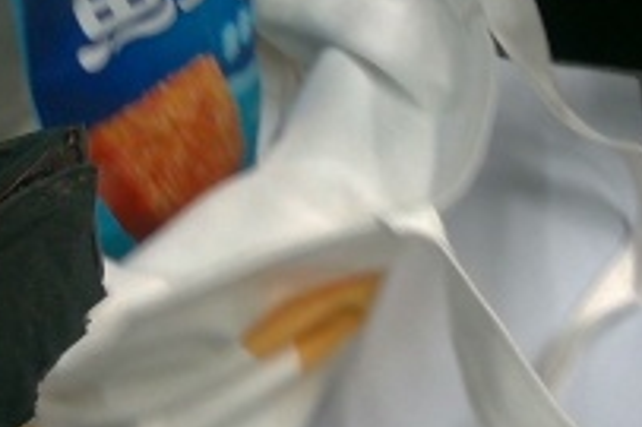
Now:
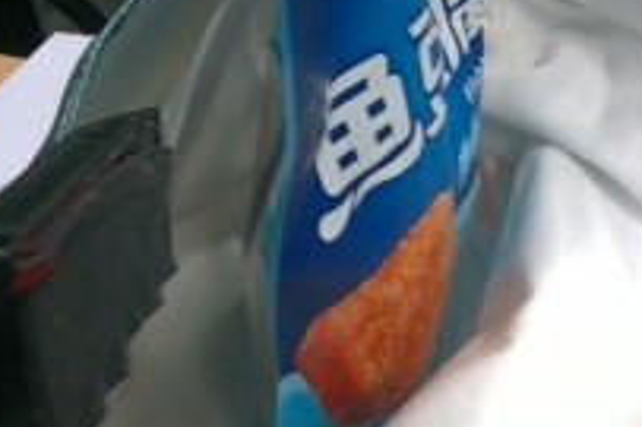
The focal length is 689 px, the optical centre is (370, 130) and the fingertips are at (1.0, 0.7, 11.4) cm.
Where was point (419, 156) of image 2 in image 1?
[174, 22]
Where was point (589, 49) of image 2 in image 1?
out of view
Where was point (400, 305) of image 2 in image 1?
[172, 140]
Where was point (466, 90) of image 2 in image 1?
out of view
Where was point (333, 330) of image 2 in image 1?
[108, 146]
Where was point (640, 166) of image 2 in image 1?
[407, 63]
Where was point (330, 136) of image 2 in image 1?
out of view
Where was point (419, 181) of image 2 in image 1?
[178, 43]
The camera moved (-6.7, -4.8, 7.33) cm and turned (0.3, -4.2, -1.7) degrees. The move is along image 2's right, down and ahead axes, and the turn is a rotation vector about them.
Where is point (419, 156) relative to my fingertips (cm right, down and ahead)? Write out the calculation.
Same point in image 1: (174, 22)
Lens distortion: small
Corrected for the turn = (174, 22) rotated by (-0.3, 4.2, 1.7) degrees = (231, 23)
Disparity in x = 231 - 419 = -188 px
Pixels from centre = 231 - 370 = -139 px
Depth = (focal length × move right - pixels from centre × move ahead) / disparity = (689 × (-6.7) - (-139) × 7.33) / (-188) = (-4616.3 - (-1018.87)) / (-188) = -3597.43 / (-188) = 19.1 cm
Right of the camera = (x - centre x) × depth / focal length = (419 - 370) × 19.1 / 689 = 1.4 cm
Down from the camera = (y - centre y) × depth / focal length = (156 - 130) × 19.1 / 689 = 0.7 cm
From the fingertips = (right, down, depth) - fingertips = (1.4, 0.7, 19.1) - (1.0, 0.7, 11.4) = (0.4, 0.0, 7.7) cm
Would the fingertips close on that exact spot? no
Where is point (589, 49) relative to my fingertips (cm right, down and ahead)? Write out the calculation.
Same point in image 1: out of view, so can't triangulate
Depth by eye ≈ 30.7 cm
Right of the camera = (x - centre x) × depth / focal length = (589 - 370) × 30.7 / 689 = 9.8 cm
Down from the camera = (y - centre y) × depth / focal length = (49 - 130) × 30.7 / 689 = -3.6 cm
From the fingertips = (right, down, depth) - fingertips = (9.8, -3.6, 30.7) - (1.0, 0.7, 11.4) = (8.8, -4.3, 19.3) cm
Would the fingertips close on that exact spot? no
